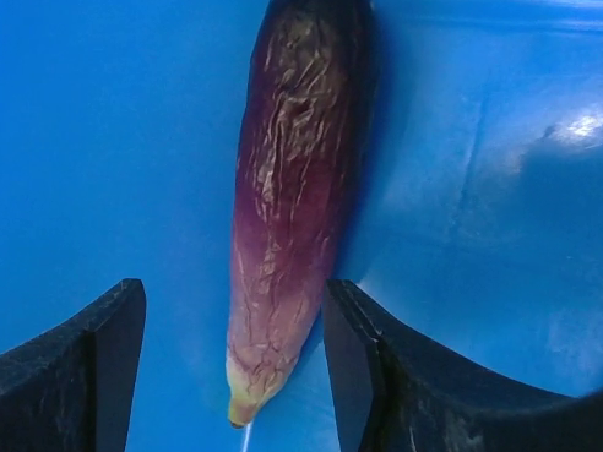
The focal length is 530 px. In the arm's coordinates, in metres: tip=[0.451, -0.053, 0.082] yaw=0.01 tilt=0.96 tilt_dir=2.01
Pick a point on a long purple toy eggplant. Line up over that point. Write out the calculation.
Long purple toy eggplant: at (299, 172)
Going straight down, the gripper lands at: (279, 277)
Gap right in the picture ≈ 0.009 m
Gap up in the picture ≈ 0.034 m
Picture right, in the arm's axes = (cos(yaw), sin(yaw)) = (cos(0.01), sin(0.01)) = (1.000, 0.010)
Picture up, in the arm's axes = (-sin(yaw), cos(yaw)) = (-0.010, 1.000)
Move = gap right · picture right + gap up · picture up = 0.009 · (1.000, 0.010) + 0.034 · (-0.010, 1.000) = (0.009, 0.034) m
Goal = tip + move = (0.451, -0.053) + (0.009, 0.034) = (0.460, -0.019) m
Distance to move = √(0.009² + 0.034²) = 0.035 m
Lined up already (within 0.02 m)? 0.035 ≥ 0.02, so no
